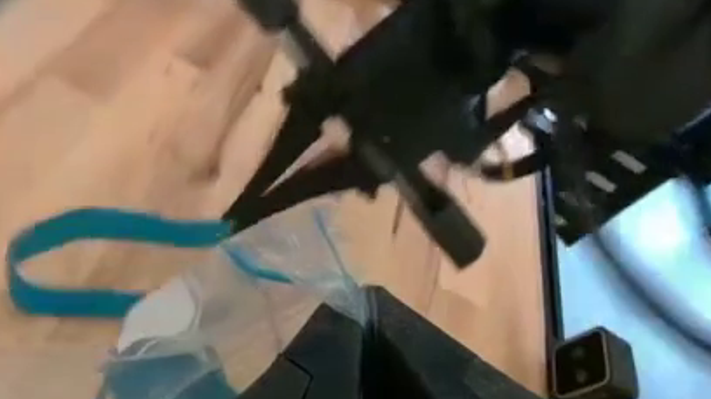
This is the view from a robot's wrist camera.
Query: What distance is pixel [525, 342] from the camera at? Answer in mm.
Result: 432 millimeters
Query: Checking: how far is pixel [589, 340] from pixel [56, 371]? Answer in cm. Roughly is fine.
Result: 34 centimeters
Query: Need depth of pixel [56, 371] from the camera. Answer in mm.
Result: 253 millimeters
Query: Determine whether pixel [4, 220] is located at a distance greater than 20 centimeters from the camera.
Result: yes
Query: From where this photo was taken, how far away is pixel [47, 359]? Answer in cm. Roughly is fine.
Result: 25 centimeters
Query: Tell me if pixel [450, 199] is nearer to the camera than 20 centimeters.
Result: no
